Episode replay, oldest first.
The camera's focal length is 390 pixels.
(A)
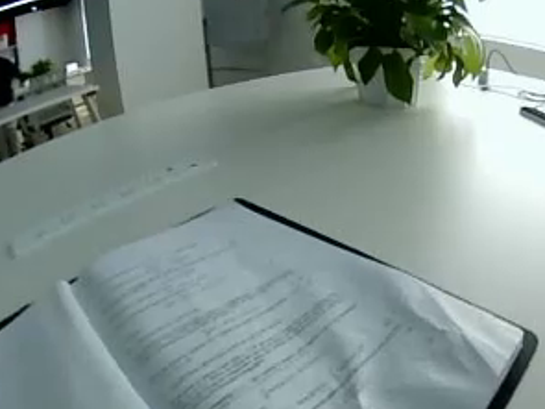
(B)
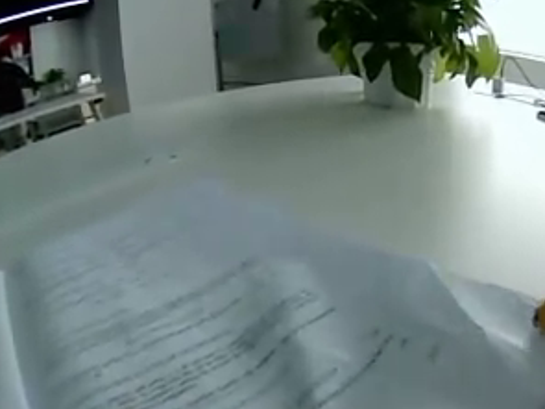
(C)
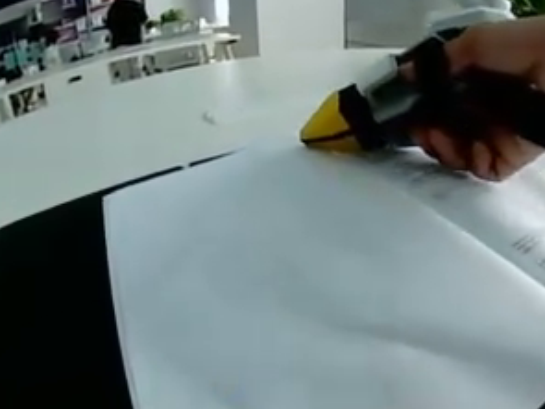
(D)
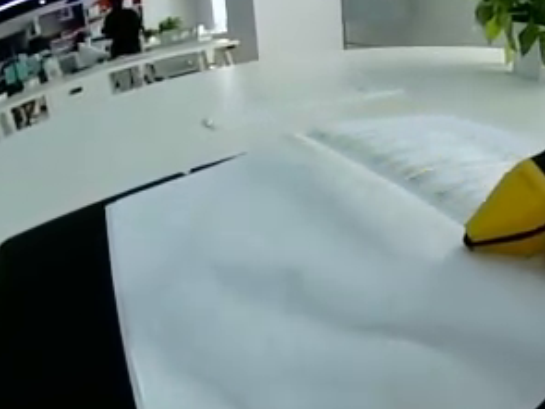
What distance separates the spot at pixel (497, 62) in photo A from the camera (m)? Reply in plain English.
That's 1.892 metres.

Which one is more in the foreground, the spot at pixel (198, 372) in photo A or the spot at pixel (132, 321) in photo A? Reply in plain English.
The spot at pixel (198, 372) in photo A is nearer the lens.

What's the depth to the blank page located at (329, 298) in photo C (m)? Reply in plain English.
Estimated at 0.170 metres.

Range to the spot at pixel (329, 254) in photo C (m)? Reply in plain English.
Looks like 0.198 metres.

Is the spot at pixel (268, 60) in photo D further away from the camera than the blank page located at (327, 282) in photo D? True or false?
True.

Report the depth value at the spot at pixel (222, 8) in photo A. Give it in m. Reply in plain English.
3.222 metres or so.

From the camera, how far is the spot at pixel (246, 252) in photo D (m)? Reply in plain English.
It's about 0.214 metres away.

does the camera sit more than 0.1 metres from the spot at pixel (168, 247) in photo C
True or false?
True.

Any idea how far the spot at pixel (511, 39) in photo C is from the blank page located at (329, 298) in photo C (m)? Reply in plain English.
I'd say 0.186 metres.

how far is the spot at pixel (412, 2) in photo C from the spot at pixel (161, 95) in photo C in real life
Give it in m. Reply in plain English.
About 2.921 metres.

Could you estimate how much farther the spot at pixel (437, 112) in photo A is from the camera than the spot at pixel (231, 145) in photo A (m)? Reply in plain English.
Something like 0.129 metres.

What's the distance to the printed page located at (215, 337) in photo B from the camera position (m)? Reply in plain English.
About 0.162 metres from the camera.

